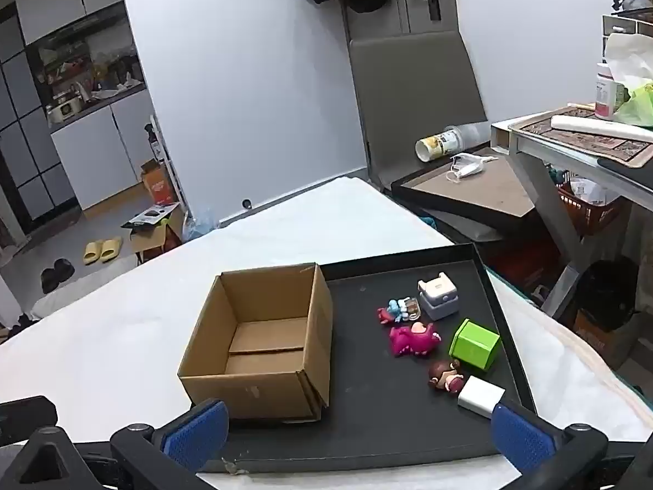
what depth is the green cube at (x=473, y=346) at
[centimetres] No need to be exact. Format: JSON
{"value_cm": 48}
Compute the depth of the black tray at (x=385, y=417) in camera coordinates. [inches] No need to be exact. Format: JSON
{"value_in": 19}
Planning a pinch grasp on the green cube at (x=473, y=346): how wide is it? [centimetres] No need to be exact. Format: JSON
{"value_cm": 5}
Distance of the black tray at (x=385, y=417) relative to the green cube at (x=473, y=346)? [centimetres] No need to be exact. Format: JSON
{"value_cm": 14}
